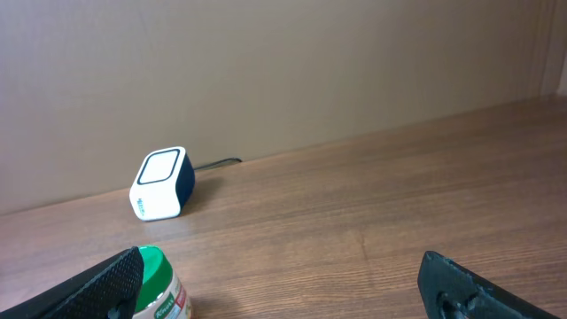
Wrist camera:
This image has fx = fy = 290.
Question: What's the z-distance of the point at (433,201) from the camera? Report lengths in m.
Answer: It's about 0.385 m away.

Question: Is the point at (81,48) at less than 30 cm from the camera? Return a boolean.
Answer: False

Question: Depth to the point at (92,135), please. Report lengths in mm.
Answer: I'd say 628 mm.

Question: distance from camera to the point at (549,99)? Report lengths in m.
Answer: The depth is 0.573 m.

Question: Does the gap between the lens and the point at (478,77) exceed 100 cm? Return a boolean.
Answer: False

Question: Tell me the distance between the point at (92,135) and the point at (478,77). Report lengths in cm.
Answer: It's about 82.7 cm.

